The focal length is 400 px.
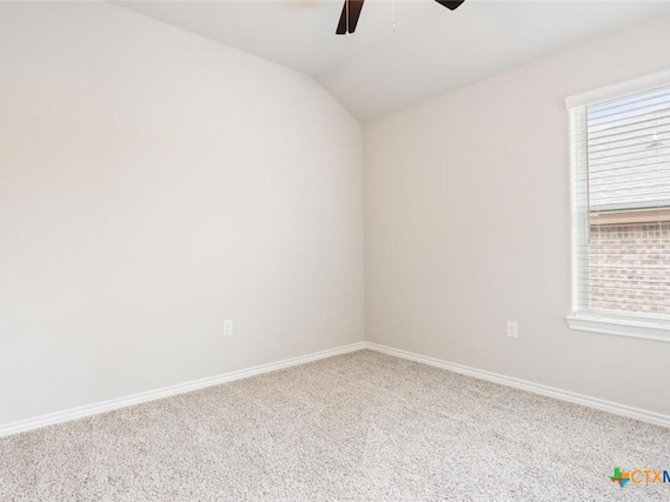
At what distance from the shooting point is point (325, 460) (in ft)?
6.05

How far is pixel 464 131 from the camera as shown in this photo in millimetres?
3091

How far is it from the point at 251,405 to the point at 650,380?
231cm

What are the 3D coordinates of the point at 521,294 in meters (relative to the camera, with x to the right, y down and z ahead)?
(1.30, 0.30, 2.79)

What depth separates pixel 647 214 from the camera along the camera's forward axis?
228cm

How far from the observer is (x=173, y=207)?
2743mm

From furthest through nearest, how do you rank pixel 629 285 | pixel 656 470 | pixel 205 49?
pixel 205 49 > pixel 629 285 > pixel 656 470

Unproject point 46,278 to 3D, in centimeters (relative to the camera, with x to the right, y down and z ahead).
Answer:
(-164, 15, 226)

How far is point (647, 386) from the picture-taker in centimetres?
223

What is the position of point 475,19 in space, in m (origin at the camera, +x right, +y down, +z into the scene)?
(0.89, -1.47, 2.54)

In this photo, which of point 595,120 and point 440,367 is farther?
point 440,367

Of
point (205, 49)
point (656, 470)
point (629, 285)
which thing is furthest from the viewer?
point (205, 49)

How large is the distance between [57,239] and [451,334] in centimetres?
280

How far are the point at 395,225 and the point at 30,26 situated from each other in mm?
2856

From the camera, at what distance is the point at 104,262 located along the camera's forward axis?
8.06 feet

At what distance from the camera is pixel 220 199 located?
297cm

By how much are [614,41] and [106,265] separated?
10.8 feet

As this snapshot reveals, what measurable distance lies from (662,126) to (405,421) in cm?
218

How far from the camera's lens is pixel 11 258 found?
2152mm

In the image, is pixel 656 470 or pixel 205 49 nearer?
pixel 656 470

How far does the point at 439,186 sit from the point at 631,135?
1.29 metres

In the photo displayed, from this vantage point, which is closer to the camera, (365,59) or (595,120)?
(595,120)

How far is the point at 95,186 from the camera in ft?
7.95
